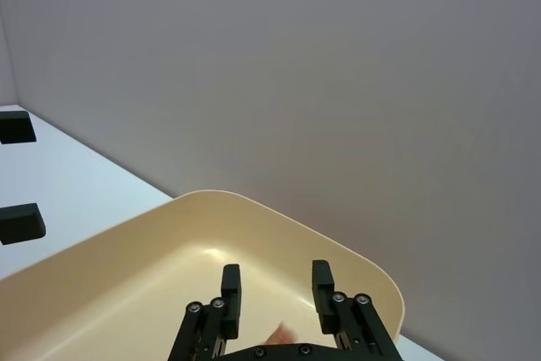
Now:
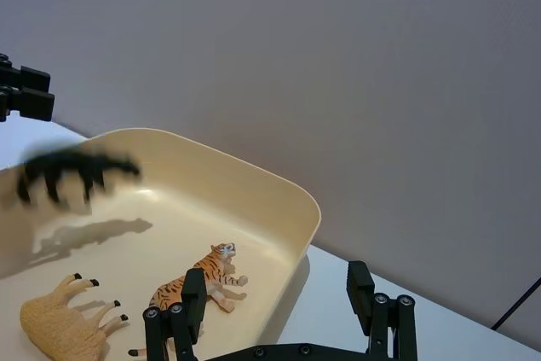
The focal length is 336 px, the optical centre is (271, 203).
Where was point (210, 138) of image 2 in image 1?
[279, 201]
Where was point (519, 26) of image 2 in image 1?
out of view
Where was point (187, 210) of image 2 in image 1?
[251, 273]
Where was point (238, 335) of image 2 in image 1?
out of view
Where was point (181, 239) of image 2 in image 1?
[245, 307]
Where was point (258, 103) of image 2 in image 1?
[335, 174]
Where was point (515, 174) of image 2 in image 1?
out of view
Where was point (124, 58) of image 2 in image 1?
[202, 118]
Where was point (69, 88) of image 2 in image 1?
[144, 139]
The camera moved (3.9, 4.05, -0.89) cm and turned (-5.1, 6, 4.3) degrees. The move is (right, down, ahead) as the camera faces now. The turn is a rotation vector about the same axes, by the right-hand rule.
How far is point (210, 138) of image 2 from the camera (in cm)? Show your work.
In image 1: (279, 201)
Lens distortion: small
Without the rotation = (279, 201) rotated by (5.1, -6, -4.3) degrees = (242, 172)
Parallax in y = 172 - 138 = 34 px
Pixels from centre = 172 - 203 = -31 px
Depth = (focal length * move down - pixels from centre * move ahead) / parallax = (336 * 4.05 - (-31) * (-0.89)) / 34 = (1360.8 - 27.59) / 34 = 1333.21 / 34 = 39.2 cm
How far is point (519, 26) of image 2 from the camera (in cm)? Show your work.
In image 1: out of view, so can't triangulate
Depth by eye ~ 23.9 cm
